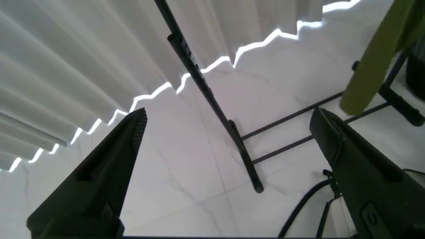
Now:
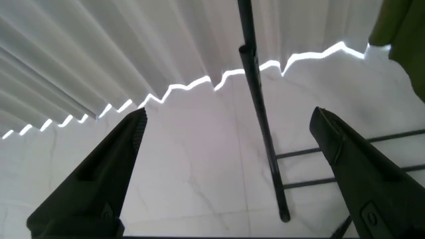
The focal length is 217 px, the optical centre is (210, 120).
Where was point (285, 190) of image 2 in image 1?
[255, 165]
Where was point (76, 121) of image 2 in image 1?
[46, 154]
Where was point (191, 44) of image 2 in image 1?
[145, 55]
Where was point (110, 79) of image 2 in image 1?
[74, 103]
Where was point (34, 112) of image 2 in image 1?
[3, 153]
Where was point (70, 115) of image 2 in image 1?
[40, 149]
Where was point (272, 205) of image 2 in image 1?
[246, 181]
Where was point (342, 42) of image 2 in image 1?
[278, 29]
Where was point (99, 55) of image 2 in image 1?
[58, 81]
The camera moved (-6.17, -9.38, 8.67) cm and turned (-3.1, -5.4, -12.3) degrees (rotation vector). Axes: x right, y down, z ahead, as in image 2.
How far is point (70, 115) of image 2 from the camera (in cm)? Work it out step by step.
In image 1: (40, 149)
Lens distortion: small
Without the rotation = (40, 149) rotated by (3.1, 5.4, 12.3) degrees = (70, 103)
Shift in y = 103 - 115 = -12 px
Pixels from centre = 103 - 120 = -17 px
Depth = (focal length × move down - pixels from centre × move ahead) / shift = (217 × (-9.38) - (-17) × 8.67) / (-12) = (-2035.46 - (-147.39)) / (-12) = -1888.07 / (-12) = 157.3 cm
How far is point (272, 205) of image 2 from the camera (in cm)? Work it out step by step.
In image 1: (246, 181)
Lens distortion: small
Without the rotation = (246, 181) rotated by (3.1, 5.4, 12.3) degrees = (254, 178)
Shift in y = 178 - 205 = -27 px
Pixels from centre = 178 - 120 = 58 px
Depth = (focal length × move down - pixels from centre × move ahead) / shift = (217 × (-9.38) - 58 × 8.67) / (-27) = (-2035.46 - 502.86) / (-27) = -2538.32 / (-27) = 94.0 cm
